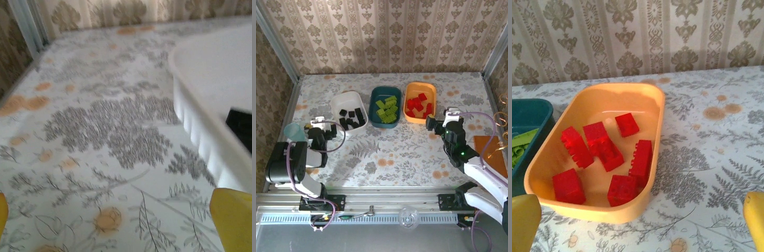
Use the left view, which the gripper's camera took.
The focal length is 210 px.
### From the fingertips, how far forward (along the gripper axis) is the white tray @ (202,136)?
5.3 cm

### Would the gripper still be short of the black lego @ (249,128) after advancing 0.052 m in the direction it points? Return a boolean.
true

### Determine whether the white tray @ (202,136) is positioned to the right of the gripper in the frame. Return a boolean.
true

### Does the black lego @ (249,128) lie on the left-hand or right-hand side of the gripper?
right

